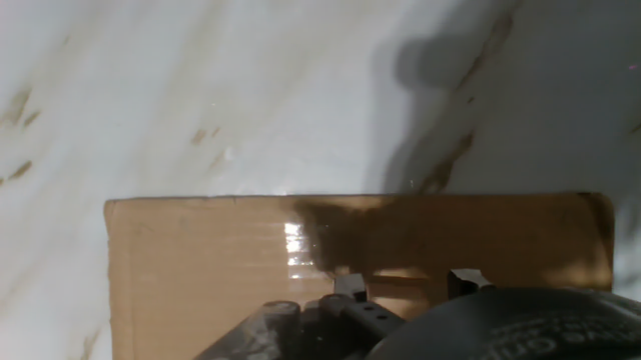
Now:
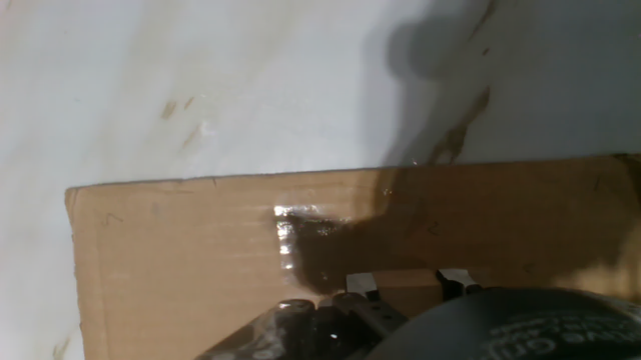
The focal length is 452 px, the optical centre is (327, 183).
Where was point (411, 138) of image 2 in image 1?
[405, 170]
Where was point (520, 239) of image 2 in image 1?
[495, 261]
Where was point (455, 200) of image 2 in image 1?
[440, 225]
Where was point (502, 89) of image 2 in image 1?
[484, 132]
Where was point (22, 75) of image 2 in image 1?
[72, 101]
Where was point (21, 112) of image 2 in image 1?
[70, 133]
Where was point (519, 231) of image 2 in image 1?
[495, 254]
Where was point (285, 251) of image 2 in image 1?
[293, 263]
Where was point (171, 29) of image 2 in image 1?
[204, 69]
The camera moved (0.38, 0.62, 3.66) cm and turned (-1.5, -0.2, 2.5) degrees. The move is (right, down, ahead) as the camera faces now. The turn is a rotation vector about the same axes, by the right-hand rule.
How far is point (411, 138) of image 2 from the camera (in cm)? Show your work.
In image 1: (405, 170)
Lens distortion: small
Without the rotation = (405, 170) rotated by (1.5, 0.2, -2.5) degrees = (406, 155)
Parallax in y = 155 − 138 = 17 px
Pixels from centre = 155 − 183 = -28 px
Depth = (focal length × move down − pixels from centre × move ahead) / parallax = (452 × 0.62 − (-28) × 3.66) / 17 = (280.24 − (-102.48)) / 17 = 382.72 / 17 = 22.5 cm
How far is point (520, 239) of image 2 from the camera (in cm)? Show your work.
In image 1: (495, 261)
Lens distortion: small
Without the rotation = (495, 261) rotated by (1.5, 0.2, -2.5) degrees = (499, 242)
Parallax in x = 499 − 520 = -21 px
Pixels from centre = 499 − 327 = 172 px
Depth = (focal length × move right − pixels from centre × move ahead) / parallax = (452 × 0.38 − 172 × 3.66) / (-21) = (171.76 − 629.52) / (-21) = -457.76 / (-21) = 21.8 cm
